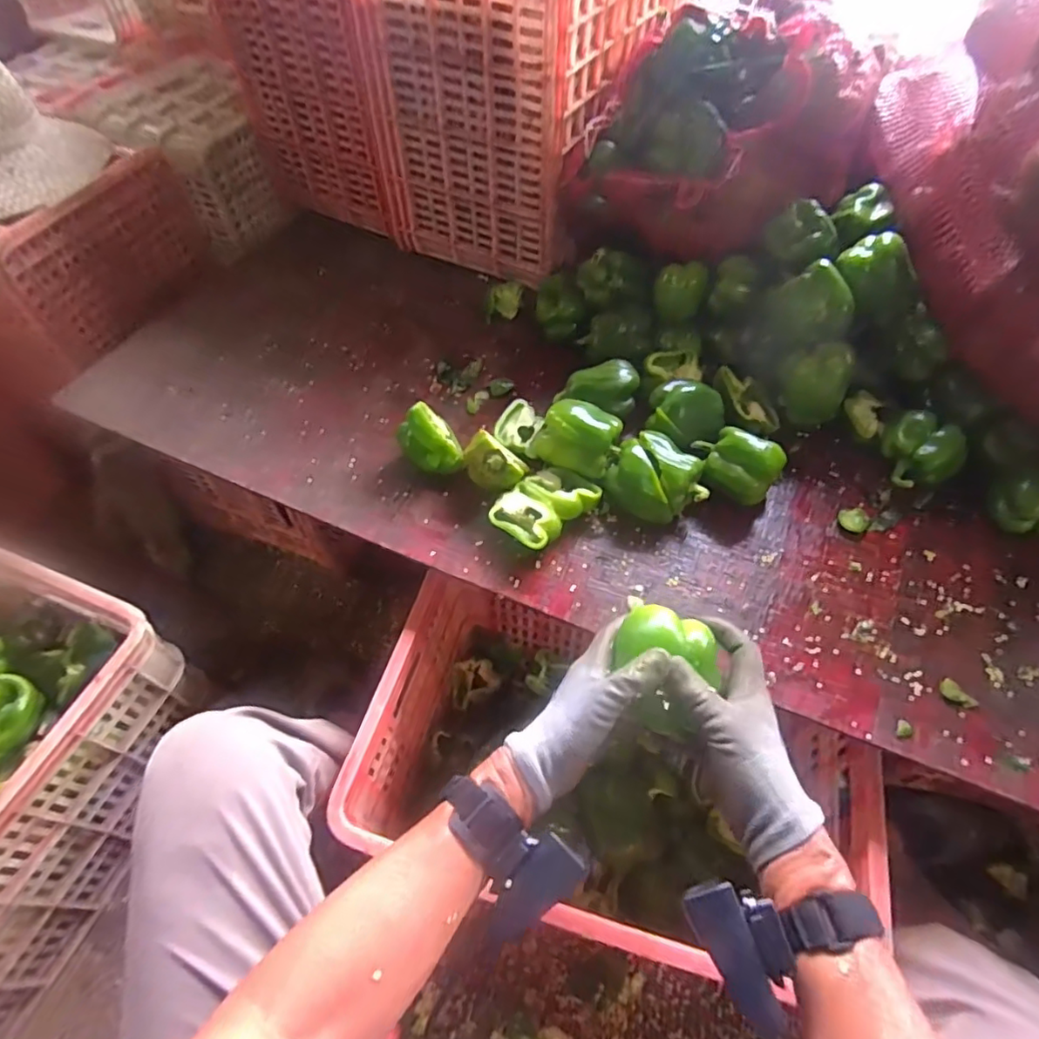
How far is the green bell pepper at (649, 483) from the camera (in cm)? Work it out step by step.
Opposite edges: (620, 443), (707, 498)
Real size: about 11.4 cm
Apparent size = sqrt((707 - 620)^2 + (498 - 443)^2) = 103 px
Focal length: about 590 px
Distance from the camera = focal length * real size / apparent size = 590 * 11.4 / 103 = 65.3 cm
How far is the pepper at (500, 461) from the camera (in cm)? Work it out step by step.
Opposite edges: (470, 439), (520, 481)
Real size: about 7.4 cm
Apparent size = sqrt((520 - 470)^2 + (481 - 439)^2) = 65 px
Distance from the camera = focal length * real size / apparent size = 590 * 7.4 / 65 = 67.2 cm
